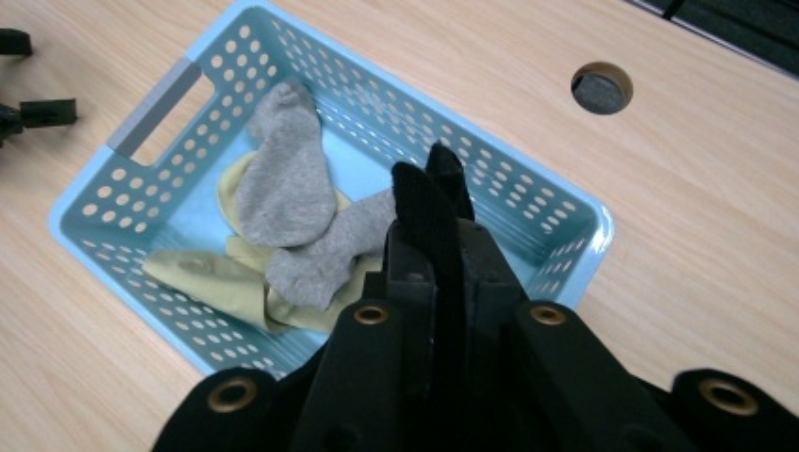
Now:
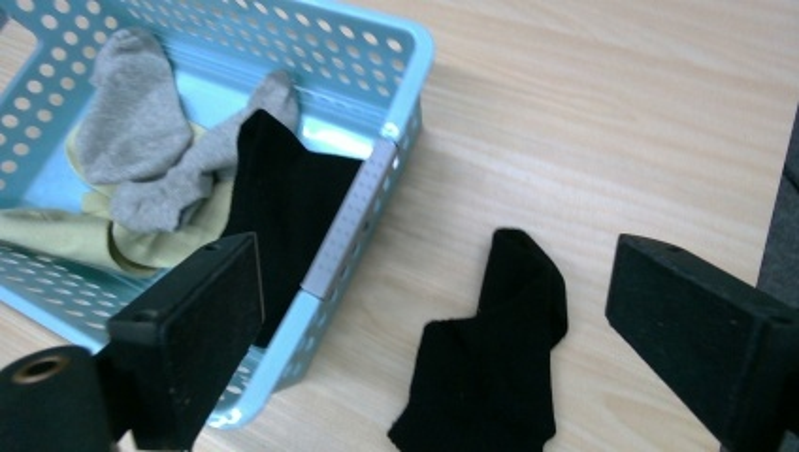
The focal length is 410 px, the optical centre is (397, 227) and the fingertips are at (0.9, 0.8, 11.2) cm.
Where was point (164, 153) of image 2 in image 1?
[312, 221]
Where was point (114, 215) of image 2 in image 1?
[271, 282]
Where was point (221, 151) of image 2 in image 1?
[370, 238]
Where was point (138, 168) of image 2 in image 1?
[293, 237]
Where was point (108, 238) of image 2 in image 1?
[264, 302]
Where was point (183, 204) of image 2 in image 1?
[336, 287]
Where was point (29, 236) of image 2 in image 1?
[201, 291]
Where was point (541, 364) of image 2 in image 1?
out of view
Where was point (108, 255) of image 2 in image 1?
[262, 317]
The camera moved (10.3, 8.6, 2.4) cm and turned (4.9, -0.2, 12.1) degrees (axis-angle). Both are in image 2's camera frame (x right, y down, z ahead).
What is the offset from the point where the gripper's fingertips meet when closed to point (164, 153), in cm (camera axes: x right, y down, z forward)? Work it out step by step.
In image 1: (312, 221)
Lens distortion: small
Corrected for the turn = (312, 221) rotated by (-4.9, 0.2, -12.1) degrees = (317, 274)
Parallax in x = 317 - 164 = 153 px
Pixels from centre = 317 - 397 = -80 px
Depth = (focal length × move right - pixels from centre × move ahead) / parallax = (410 × 10.3 - (-80) × 2.4) / 153 = (4223 - (-192)) / 153 = 4415 / 153 = 28.9 cm
Right of the camera = (x - centre x) × depth / focal length = (164 - 397) × 28.9 / 410 = -16.4 cm
Down from the camera = (y - centre y) × depth / focal length = (153 - 227) × 28.9 / 410 = -5.2 cm
From the fingertips = (right, down, depth) - fingertips = (-16.4, -5.2, 28.9) - (0.9, 0.8, 11.2) = (-17.3, -6.0, 17.7) cm
Is that point where the fingertips would close? no
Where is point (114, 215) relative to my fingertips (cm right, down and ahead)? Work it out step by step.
In image 1: (271, 282)
Lens distortion: small
Corrected for the turn = (271, 282) rotated by (-4.9, 0.2, -12.1) degrees = (289, 344)
Parallax in x = 289 - 114 = 175 px
Pixels from centre = 289 - 397 = -108 px
Depth = (focal length × move right - pixels from centre × move ahead) / parallax = (410 × 10.3 - (-108) × 2.4) / 175 = (4223 - (-259.2)) / 175 = 4482.2 / 175 = 25.6 cm
Right of the camera ≈ -17.9 cm
Down from the camera ≈ -0.7 cm
From the fingertips = (right, down, depth) - fingertips = (-17.9, -0.7, 25.6) - (0.9, 0.8, 11.2) = (-18.8, -1.5, 14.4) cm
Is that point where the fingertips would close? no
